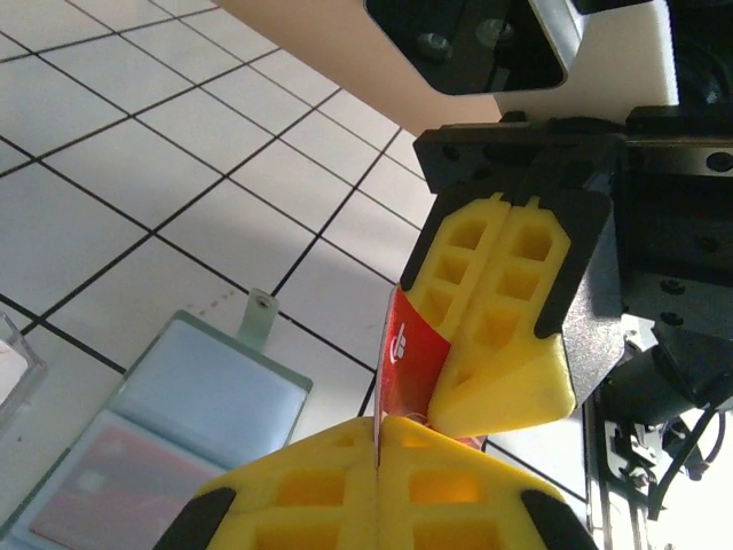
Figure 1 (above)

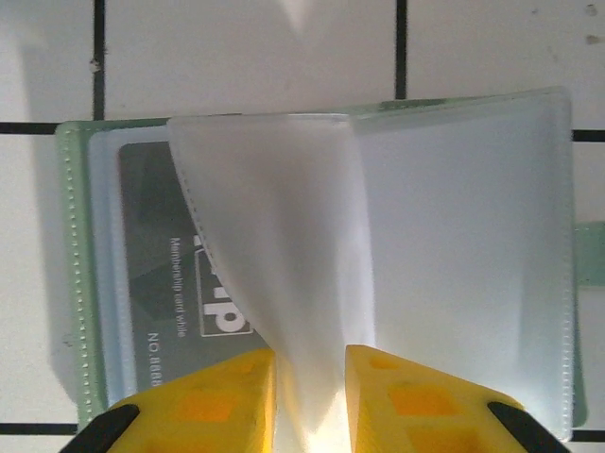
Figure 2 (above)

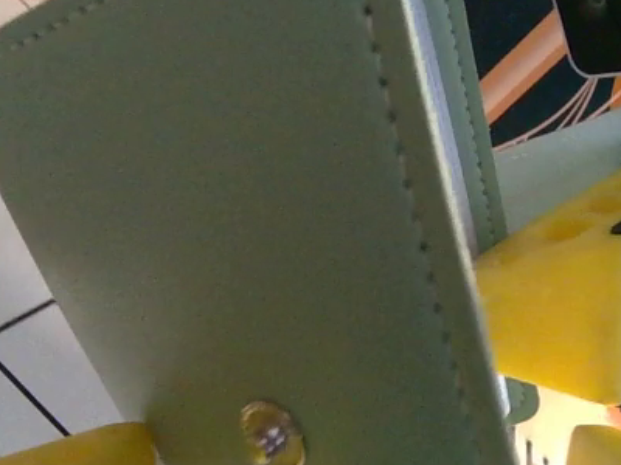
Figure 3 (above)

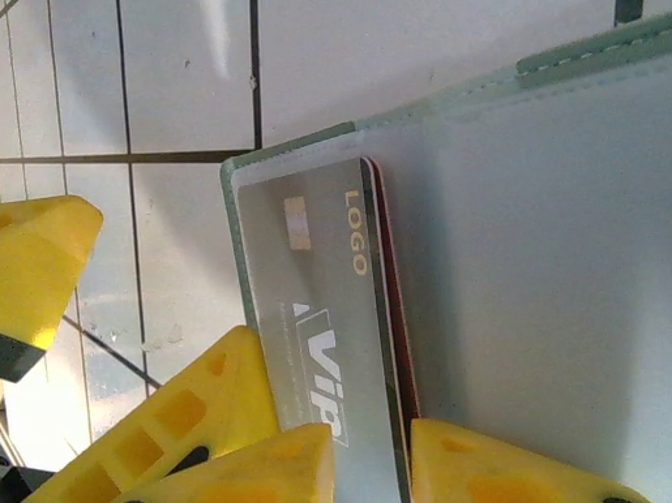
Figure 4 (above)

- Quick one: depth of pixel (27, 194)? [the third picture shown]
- The z-distance from the camera to pixel (27, 194) is 85 mm.
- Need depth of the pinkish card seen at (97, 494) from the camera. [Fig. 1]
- The depth of the pinkish card seen at (97, 494) is 215 mm.
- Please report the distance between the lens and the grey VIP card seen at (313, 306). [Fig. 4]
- The camera sees the grey VIP card seen at (313, 306) at a depth of 113 mm.
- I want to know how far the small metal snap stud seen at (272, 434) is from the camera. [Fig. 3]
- The distance between the lens and the small metal snap stud seen at (272, 434) is 78 mm.
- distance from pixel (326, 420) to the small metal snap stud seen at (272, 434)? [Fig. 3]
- Measured in 3D, the distance from pixel (326, 420) to the small metal snap stud seen at (272, 434) is 9 mm.
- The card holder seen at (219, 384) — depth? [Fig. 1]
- Measured from the camera, the card holder seen at (219, 384) is 268 mm away.
